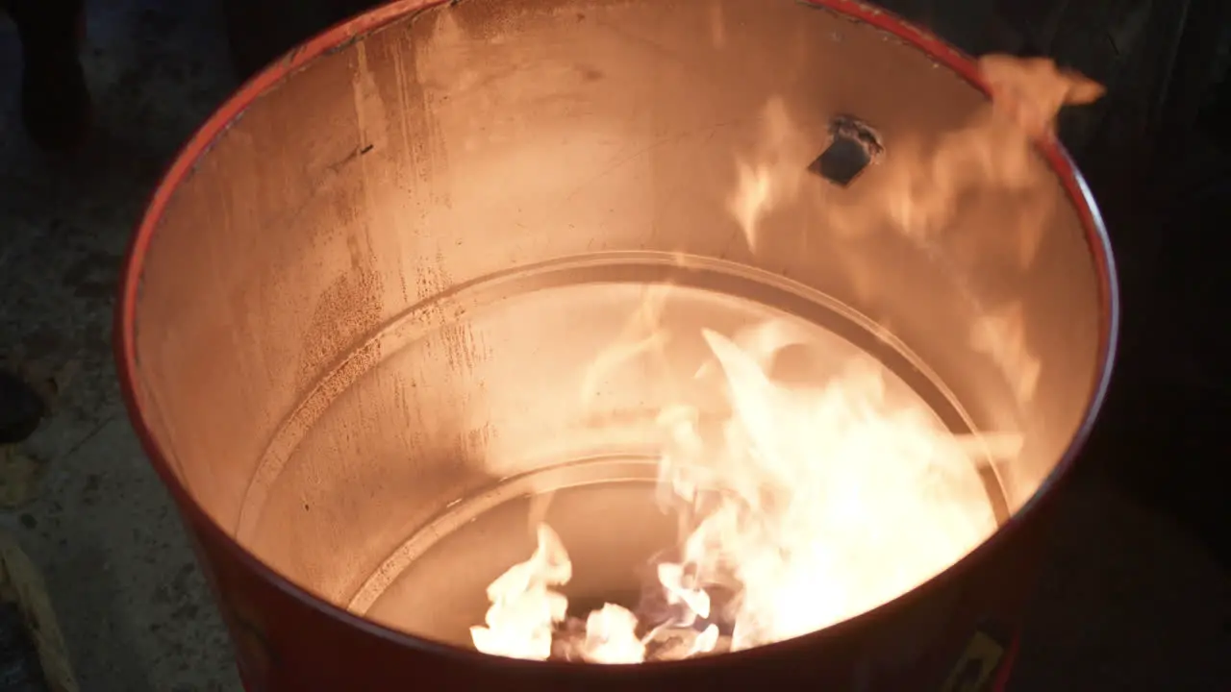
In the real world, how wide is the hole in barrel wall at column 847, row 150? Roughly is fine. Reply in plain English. The hole in barrel wall at column 847, row 150 measures 3 cm across.
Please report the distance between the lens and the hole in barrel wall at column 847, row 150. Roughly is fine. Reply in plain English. The hole in barrel wall at column 847, row 150 has a depth from the camera of 124 cm.
